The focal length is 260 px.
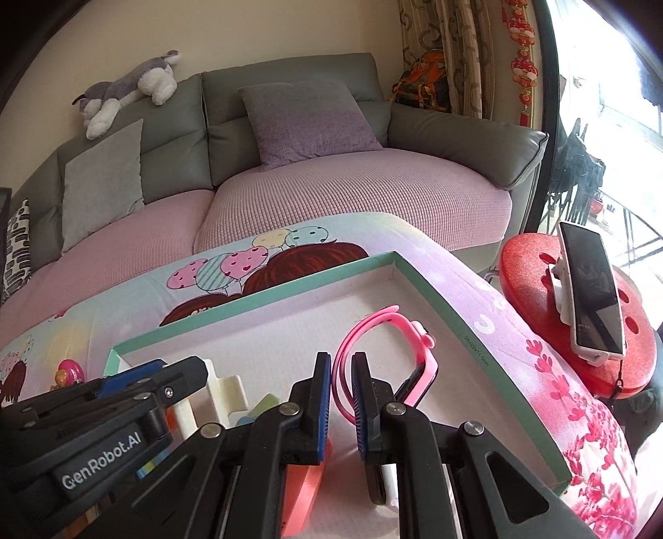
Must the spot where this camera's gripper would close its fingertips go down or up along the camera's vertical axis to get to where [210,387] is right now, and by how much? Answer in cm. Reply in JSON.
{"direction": "down", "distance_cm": 2.1}

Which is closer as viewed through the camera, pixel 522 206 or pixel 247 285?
pixel 247 285

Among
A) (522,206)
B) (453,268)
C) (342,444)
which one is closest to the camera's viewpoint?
(342,444)

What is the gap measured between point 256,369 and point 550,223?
172.8 centimetres

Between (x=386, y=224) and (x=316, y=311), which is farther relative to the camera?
(x=386, y=224)

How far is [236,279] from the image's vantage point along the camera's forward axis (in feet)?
0.904

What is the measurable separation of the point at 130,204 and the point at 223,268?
65.4cm

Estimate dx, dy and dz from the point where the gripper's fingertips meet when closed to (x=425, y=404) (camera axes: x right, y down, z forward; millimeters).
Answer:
(58, 37, 19)

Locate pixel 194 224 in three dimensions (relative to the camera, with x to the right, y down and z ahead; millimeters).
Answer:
(-337, -164, 526)

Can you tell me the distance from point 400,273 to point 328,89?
0.864 metres

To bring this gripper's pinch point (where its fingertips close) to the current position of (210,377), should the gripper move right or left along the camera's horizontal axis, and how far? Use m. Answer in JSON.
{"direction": "left", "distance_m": 0.078}

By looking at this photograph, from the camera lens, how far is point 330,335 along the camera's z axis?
0.200 metres

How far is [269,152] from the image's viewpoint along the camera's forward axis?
662 mm

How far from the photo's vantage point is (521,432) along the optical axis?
0.360 ft

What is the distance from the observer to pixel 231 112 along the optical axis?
0.730 metres

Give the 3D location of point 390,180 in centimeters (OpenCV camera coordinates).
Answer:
(11.7, -24.2, 50.5)

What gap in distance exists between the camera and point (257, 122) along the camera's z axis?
65.9cm

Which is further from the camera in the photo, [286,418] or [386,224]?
[386,224]

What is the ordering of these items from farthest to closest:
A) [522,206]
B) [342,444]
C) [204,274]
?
[522,206], [204,274], [342,444]

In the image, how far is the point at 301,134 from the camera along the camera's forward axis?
2.199ft

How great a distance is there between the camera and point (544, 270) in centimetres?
25.2

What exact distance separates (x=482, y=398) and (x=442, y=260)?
177 mm

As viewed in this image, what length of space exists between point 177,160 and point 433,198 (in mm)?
854

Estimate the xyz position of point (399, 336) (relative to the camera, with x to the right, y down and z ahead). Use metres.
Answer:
(0.049, 0.034, 0.191)

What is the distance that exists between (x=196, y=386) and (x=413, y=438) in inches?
4.45

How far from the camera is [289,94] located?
0.657m

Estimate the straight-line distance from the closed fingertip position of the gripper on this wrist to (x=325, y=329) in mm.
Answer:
76
